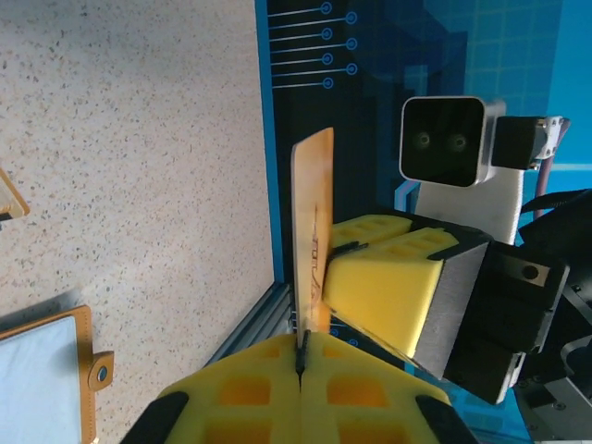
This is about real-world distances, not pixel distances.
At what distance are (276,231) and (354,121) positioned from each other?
0.232m

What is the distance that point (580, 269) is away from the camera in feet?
0.626

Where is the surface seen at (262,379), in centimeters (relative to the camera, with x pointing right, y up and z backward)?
(-0.6, -3.0, -6.9)

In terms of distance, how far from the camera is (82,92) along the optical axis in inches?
10.09

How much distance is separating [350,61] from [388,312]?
0.542 metres

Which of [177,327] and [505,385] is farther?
[177,327]

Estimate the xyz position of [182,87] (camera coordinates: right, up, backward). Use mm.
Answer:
(-116, 137, -367)

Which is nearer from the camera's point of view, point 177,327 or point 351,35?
point 177,327

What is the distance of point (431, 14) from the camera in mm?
524

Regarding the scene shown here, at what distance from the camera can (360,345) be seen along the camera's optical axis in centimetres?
70.5

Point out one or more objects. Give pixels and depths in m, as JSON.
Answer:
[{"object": "card", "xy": [314, 232], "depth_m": 0.098}]

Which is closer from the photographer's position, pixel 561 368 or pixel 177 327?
pixel 561 368

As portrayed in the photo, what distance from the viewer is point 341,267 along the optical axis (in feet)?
0.387

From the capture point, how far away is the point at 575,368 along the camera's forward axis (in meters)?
0.219

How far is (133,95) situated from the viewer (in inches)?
11.91

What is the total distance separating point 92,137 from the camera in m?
0.266

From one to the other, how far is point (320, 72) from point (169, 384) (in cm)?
49.9

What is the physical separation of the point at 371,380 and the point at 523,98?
0.584 m
